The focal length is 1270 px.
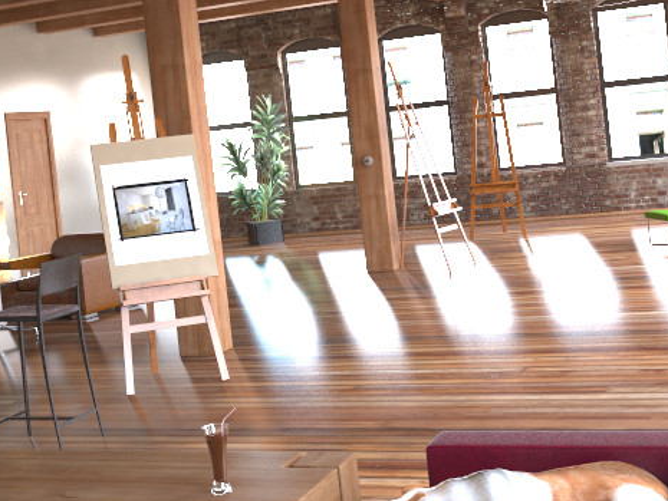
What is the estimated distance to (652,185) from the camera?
55.6ft

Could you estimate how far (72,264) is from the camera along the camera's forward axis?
21.8 ft

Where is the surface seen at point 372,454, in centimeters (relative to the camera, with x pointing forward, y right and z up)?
(598, 17, -93)

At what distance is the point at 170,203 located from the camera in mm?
8161

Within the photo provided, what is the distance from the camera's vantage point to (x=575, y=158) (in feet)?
56.5

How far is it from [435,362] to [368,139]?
5.32m

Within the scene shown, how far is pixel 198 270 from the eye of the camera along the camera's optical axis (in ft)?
26.7

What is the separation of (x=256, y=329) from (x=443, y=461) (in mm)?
6497

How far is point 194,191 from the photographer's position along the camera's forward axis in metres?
8.23

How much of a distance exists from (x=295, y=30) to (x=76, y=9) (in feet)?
16.0

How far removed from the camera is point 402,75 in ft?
59.1

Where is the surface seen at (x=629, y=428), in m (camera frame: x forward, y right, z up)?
(6.07, 1.33, -0.80)

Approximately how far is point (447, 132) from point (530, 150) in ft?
3.81

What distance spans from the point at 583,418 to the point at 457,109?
11.6 metres

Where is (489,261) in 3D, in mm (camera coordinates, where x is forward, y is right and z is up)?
(13151, 1548, -103)

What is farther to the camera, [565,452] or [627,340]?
[627,340]

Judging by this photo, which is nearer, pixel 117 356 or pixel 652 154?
pixel 117 356

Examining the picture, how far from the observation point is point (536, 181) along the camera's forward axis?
17.4 meters

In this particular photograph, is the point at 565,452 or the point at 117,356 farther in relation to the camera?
the point at 117,356

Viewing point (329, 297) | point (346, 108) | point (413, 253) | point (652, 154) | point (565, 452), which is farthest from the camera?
point (346, 108)

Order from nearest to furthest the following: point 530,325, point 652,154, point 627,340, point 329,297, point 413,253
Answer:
1. point 627,340
2. point 530,325
3. point 329,297
4. point 413,253
5. point 652,154

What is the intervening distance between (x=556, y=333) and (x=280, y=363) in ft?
6.01

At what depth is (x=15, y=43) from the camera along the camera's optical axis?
15.3 meters
